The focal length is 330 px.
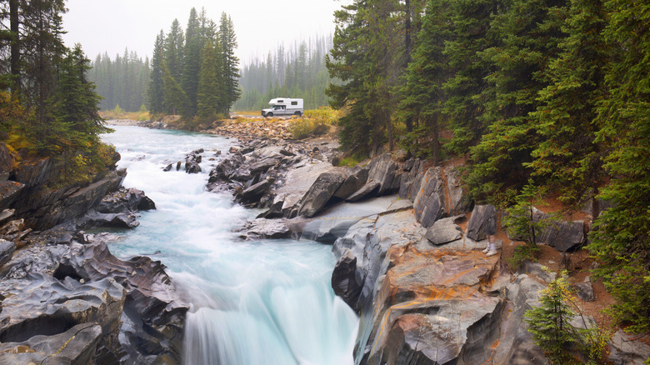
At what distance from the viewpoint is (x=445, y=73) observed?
1507cm

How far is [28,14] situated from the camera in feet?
52.2

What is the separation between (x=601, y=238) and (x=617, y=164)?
55.4 inches

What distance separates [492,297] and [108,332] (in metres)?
8.99

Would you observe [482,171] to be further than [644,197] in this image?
Yes

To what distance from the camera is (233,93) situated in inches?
2355

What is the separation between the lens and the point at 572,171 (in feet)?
27.2

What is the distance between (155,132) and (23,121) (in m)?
40.2

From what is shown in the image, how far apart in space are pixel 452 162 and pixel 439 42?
5.35 meters

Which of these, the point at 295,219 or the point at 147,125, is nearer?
the point at 295,219

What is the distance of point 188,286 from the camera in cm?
1139

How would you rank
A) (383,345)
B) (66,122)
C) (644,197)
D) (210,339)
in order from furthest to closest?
(66,122) > (210,339) > (383,345) > (644,197)

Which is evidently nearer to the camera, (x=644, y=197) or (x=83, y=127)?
(x=644, y=197)

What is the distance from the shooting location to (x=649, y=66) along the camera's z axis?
5.63 meters

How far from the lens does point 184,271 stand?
41.1ft

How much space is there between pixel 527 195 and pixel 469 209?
3.78 metres

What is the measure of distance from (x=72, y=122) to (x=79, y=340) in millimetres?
13258

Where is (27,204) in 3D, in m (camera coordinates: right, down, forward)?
(-12.40, 0.92, 13.91)

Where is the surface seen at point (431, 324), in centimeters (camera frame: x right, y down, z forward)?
(232, 310, 729)

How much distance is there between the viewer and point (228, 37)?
59.7 metres

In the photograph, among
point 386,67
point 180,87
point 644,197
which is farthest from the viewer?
point 180,87

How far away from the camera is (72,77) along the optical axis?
16250 mm

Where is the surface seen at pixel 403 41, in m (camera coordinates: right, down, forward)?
(4.70, -8.43, 19.95)
